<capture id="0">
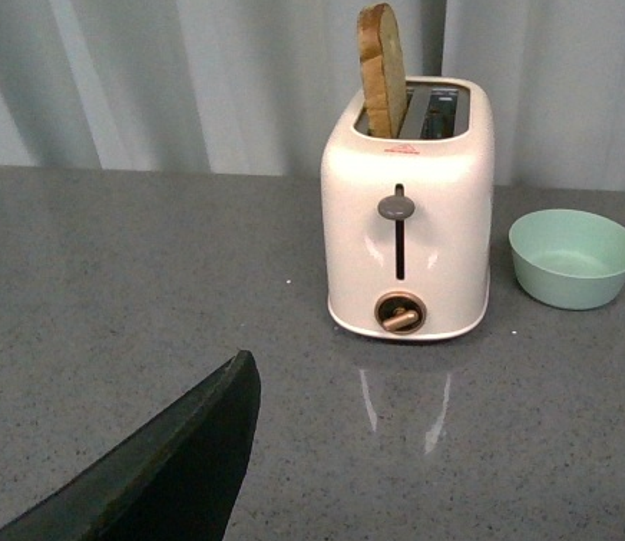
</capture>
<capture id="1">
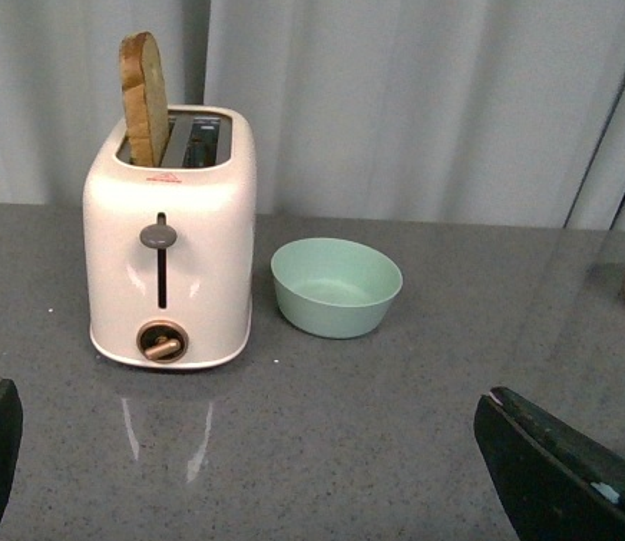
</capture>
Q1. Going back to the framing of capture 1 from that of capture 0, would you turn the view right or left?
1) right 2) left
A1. 1)

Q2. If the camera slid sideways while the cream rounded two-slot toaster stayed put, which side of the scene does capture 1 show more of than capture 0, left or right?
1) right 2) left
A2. 1)

